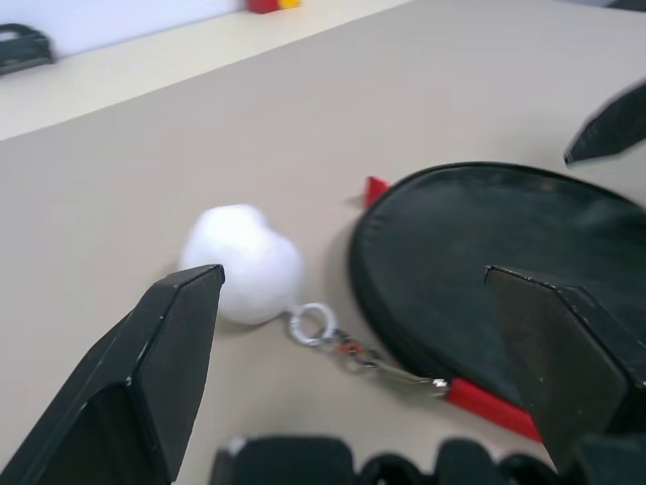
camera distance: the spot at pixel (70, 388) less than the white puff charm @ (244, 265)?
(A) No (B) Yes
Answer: B
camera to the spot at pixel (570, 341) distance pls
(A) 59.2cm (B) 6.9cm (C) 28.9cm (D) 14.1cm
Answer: B
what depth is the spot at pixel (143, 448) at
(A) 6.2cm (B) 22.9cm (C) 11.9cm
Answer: A
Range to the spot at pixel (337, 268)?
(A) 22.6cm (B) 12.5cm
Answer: A
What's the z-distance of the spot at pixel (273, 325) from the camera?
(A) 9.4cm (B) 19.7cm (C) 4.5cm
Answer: B
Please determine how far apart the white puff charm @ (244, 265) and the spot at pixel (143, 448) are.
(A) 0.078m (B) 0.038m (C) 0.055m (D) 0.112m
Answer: D
